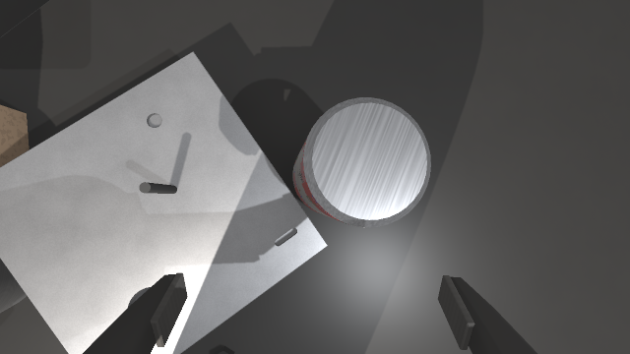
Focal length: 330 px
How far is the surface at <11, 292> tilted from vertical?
5°
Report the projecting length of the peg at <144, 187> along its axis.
4.3 cm
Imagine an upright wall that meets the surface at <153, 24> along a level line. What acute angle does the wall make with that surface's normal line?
0°
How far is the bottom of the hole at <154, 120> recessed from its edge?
0.3 cm
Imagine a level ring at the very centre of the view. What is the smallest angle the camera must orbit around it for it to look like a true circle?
7°
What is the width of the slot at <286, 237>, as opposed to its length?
0.4 cm
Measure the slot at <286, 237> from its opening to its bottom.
0.6 cm
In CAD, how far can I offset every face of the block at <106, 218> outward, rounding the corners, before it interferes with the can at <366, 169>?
0.6 cm
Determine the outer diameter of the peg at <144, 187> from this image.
0.5 cm
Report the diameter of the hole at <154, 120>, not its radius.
0.9 cm
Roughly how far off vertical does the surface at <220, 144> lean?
90°
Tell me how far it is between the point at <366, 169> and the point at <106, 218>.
15.5 cm
